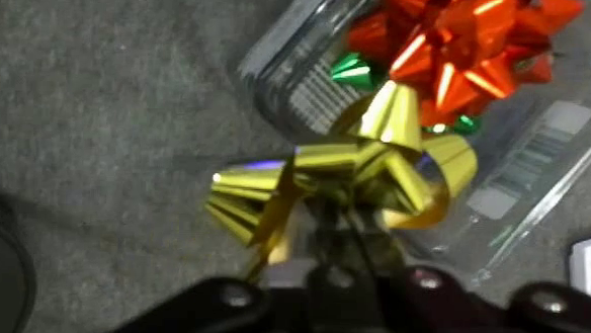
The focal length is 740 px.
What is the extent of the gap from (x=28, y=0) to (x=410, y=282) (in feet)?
0.702

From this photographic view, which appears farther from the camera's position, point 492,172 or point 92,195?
point 92,195

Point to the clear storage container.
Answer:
[590, 94]

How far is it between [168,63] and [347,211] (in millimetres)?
169

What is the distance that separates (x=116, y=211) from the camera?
31.2 cm

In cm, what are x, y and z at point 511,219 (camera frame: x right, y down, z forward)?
(7.3, 1.8, 26.5)

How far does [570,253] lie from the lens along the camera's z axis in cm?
40.2

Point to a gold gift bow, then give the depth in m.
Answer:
(372, 160), 0.162 m

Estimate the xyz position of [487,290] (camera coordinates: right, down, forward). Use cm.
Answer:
(9.6, 6.3, 39.1)

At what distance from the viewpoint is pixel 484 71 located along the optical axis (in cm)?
22.9

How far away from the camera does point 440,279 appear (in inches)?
5.17

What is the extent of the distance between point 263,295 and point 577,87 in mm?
196

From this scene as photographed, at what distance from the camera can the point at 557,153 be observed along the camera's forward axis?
0.272m

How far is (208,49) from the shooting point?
12.23 inches

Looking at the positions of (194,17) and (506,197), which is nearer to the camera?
(506,197)

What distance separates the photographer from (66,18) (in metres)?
0.288

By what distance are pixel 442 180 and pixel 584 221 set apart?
258mm

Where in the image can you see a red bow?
(470, 19)

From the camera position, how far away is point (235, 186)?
0.570ft
